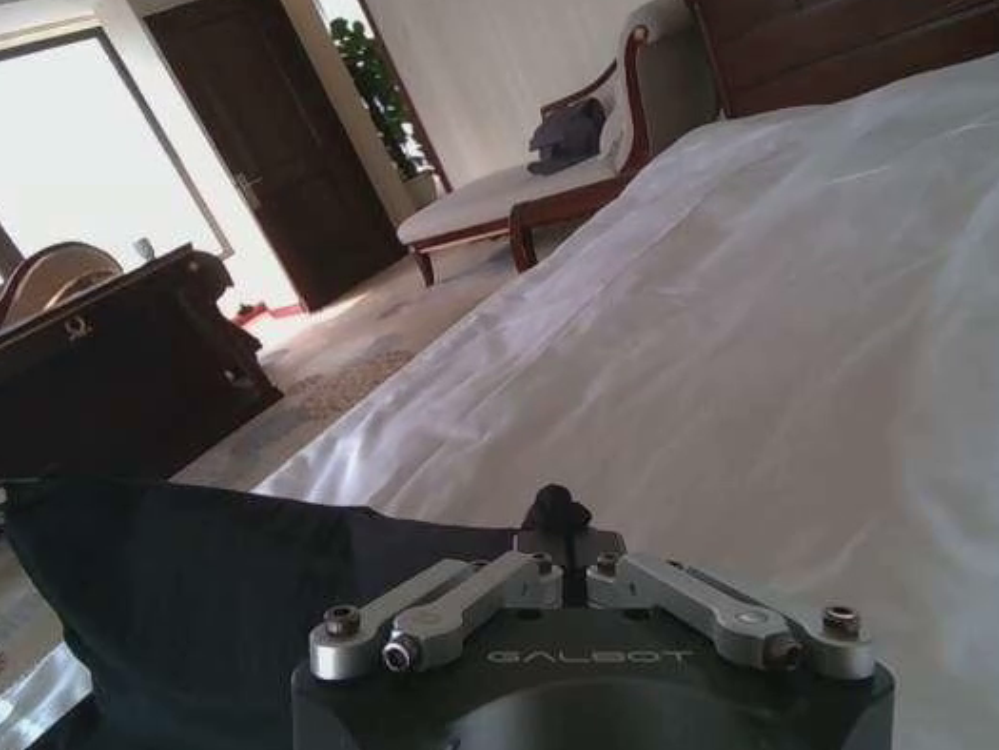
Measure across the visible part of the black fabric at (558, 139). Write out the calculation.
Actual size ≈ 36.1 cm
Opposite edges: (533, 150), (603, 120)
Size in the image = sqrt((603 - 533)^2 + (150 - 120)^2) = 76 px
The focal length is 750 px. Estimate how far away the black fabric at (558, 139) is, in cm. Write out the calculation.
Distance from the camera = focal length * actual size / size in the image = 750 * 36.1 / 76 = 356.2 cm
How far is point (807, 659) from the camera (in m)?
0.122
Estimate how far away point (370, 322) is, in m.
4.068
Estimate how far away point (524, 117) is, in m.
4.094
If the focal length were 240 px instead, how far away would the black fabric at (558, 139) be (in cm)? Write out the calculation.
Distance from the camera = focal length * actual size / size in the image = 240 * 36.1 / 76 = 114.0 cm
